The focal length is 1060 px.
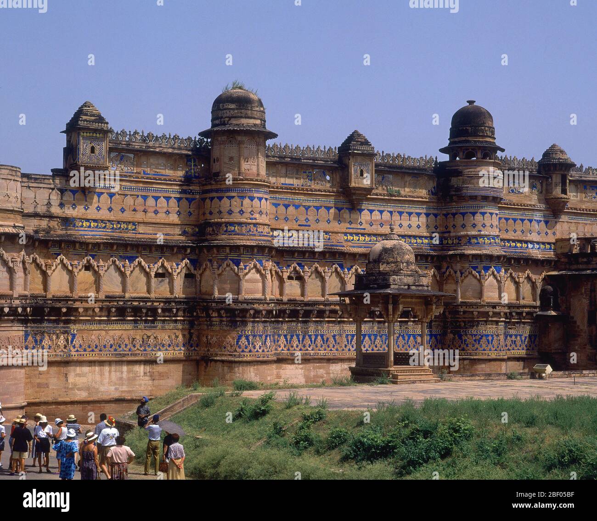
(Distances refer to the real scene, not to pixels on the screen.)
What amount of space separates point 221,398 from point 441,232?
15.4 m

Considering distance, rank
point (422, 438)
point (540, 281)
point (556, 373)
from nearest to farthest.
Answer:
point (422, 438), point (556, 373), point (540, 281)

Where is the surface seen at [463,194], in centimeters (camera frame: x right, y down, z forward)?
(650, -260, 4169)

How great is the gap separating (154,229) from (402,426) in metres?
15.7

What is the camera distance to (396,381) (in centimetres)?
3328

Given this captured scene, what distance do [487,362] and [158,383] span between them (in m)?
13.1

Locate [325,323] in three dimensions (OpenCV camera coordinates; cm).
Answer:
(100, 234, 3909)

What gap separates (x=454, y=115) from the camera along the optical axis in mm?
42719

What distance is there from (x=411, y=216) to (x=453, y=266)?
2.58 metres

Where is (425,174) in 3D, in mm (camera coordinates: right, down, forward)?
(5076, -3412, 42031)

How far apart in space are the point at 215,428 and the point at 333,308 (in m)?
12.2

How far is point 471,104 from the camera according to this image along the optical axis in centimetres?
4266

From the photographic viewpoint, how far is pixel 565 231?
45.0m

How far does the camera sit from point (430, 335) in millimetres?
41531

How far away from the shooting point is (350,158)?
3972 centimetres

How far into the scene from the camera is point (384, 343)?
40188 millimetres

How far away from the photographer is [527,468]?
21.1m

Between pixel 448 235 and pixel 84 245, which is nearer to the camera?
pixel 84 245

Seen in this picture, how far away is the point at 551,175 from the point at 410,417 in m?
22.6

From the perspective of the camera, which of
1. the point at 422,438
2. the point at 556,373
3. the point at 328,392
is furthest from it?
the point at 556,373

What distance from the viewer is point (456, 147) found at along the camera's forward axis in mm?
42031

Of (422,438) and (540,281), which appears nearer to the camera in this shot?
(422,438)
